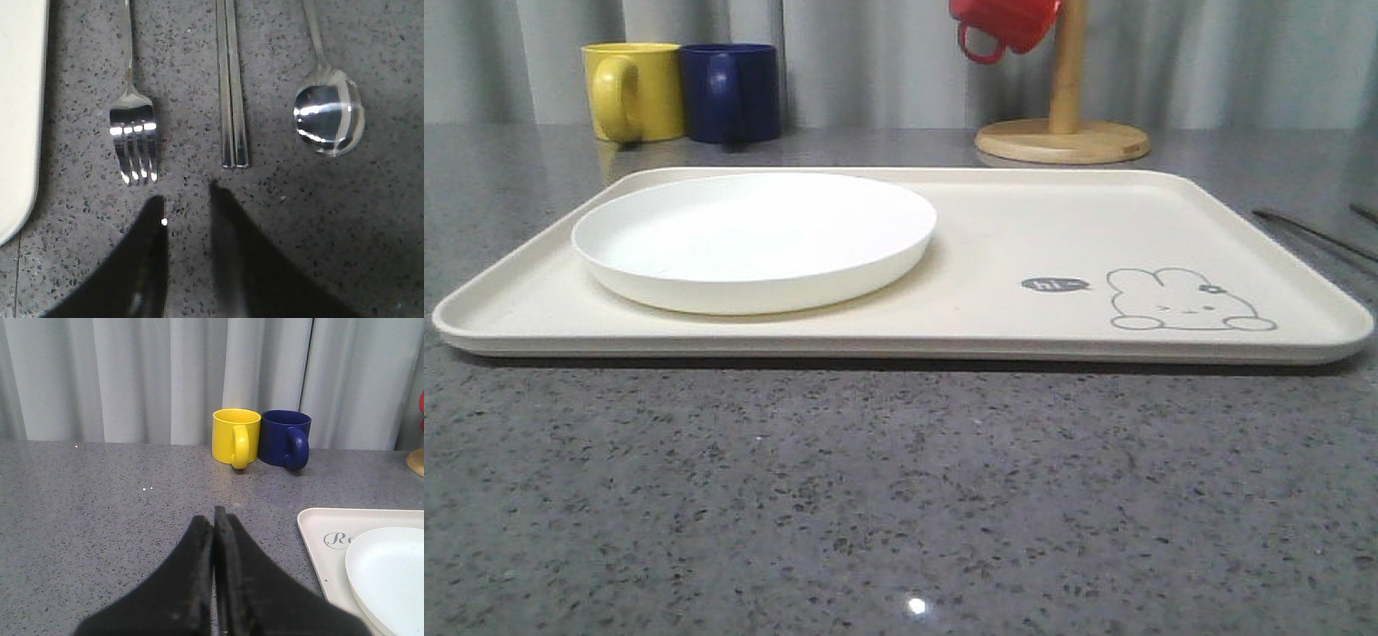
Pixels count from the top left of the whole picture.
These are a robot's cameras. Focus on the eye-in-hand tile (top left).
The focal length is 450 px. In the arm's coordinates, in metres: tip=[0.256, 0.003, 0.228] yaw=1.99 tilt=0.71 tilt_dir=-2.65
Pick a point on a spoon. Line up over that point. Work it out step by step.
Spoon: pixel (329, 115)
Spot straight below the gripper: (208, 246)
Gap right in the image ≈ 0.067 m
Gap up in the image ≈ 0.063 m
Image right, in the arm's axes = (cos(yaw), sin(yaw)) = (cos(1.99), sin(1.99)) = (-0.407, 0.913)
Image up, in the arm's axes = (-sin(yaw), cos(yaw)) = (-0.913, -0.407)
Move = gap right × image right + gap up × image up = 0.067 × (-0.407, 0.913) + 0.063 × (-0.913, -0.407) = (-0.085, 0.036) m
Goal = tip + move = (0.256, 0.003) + (-0.085, 0.036) = (0.171, 0.039) m
Length of the move = √((-0.085)² + 0.036²) = 0.092 m
Already lined up (within 0.02 m)? 0.092 ≥ 0.02, so no
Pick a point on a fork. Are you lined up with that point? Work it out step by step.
Fork: pixel (134, 124)
Spot straight below the gripper: (208, 246)
Gap right in the image ≈ -0.036 m
Gap up in the image ≈ 0.061 m
Image right, in the arm's axes = (cos(yaw), sin(yaw)) = (cos(1.99), sin(1.99)) = (-0.407, 0.913)
Image up, in the arm's axes = (-sin(yaw), cos(yaw)) = (-0.913, -0.407)
Move = gap right × image right + gap up × image up = -0.036 × (-0.407, 0.913) + 0.061 × (-0.913, -0.407) = (-0.041, -0.058) m
Goal = tip + move = (0.256, 0.003) + (-0.041, -0.058) = (0.215, -0.055) m
Length of the move = √((-0.041)² + (-0.058)²) = 0.071 m
Lined up (within 0.02 m)? 0.071 ≥ 0.02, so no
